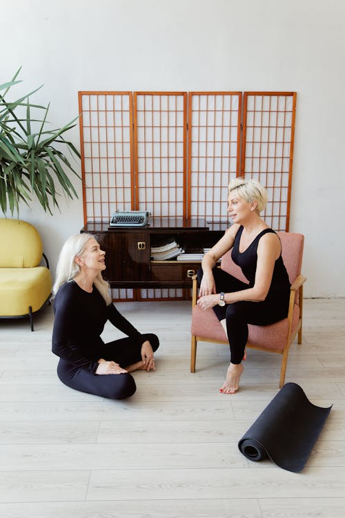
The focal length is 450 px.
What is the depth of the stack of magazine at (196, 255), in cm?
365.6
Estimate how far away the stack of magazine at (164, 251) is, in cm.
368.4
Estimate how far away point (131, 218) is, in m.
3.60
